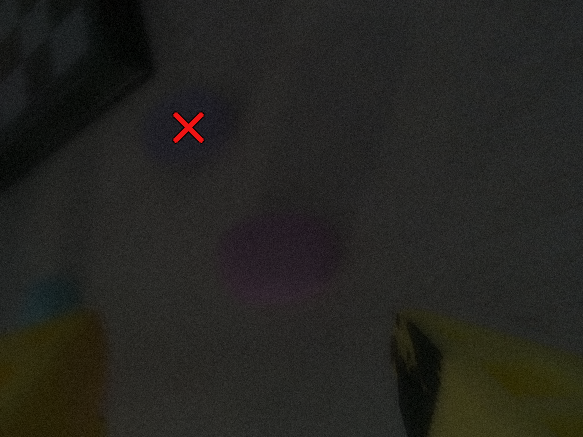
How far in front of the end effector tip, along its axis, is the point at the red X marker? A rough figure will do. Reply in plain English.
Around 7 in to go.

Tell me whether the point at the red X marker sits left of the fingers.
yes

